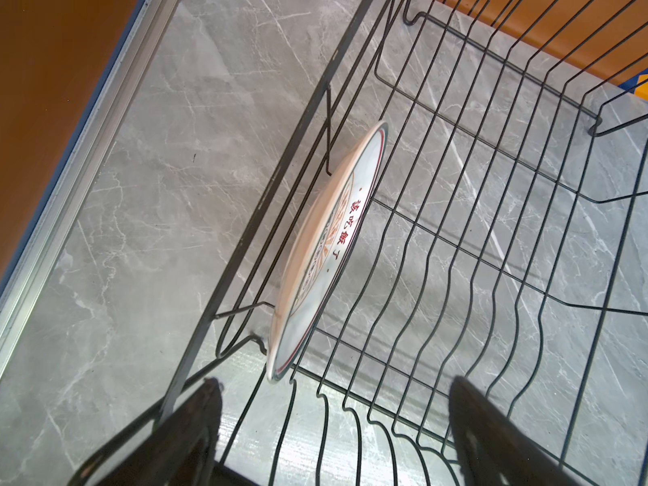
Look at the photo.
the dish rack seen at (444, 304) lateral side vs the fingertips	right
fingertip advance needed to reach the dish rack seen at (444, 304)	16.6 cm
